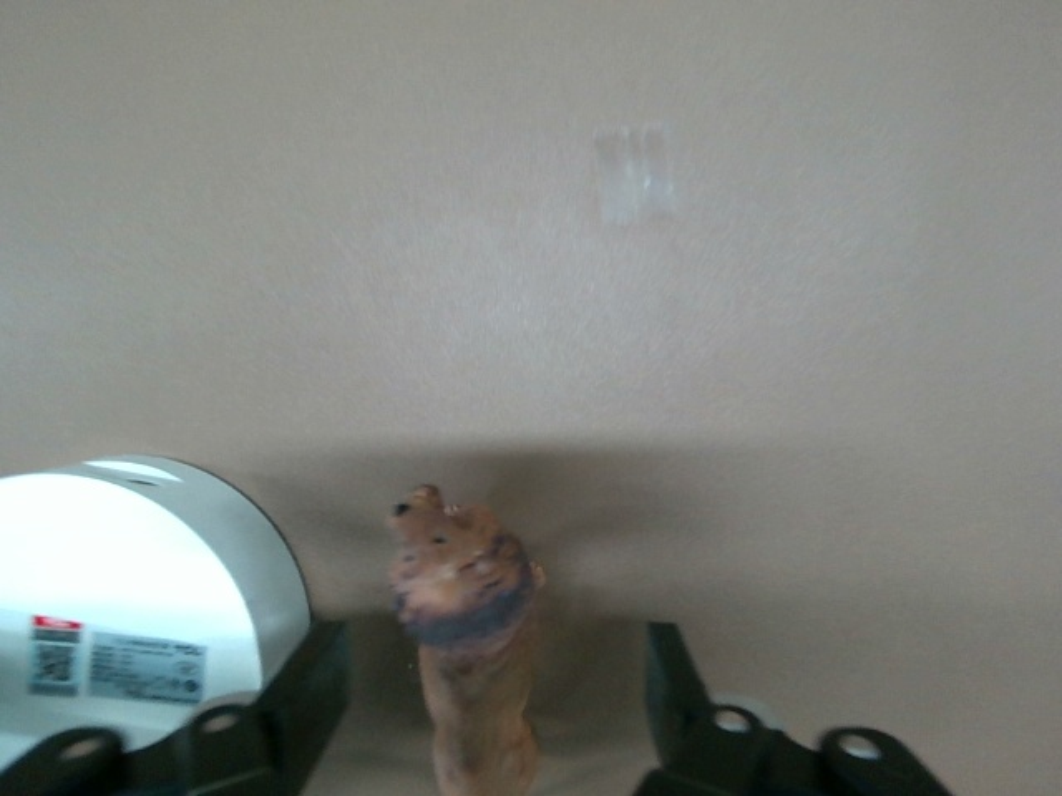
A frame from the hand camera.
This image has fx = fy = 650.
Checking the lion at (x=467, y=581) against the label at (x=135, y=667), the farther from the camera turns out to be the label.
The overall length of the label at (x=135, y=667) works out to 3 cm.
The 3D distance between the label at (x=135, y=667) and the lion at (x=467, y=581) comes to 12 cm.
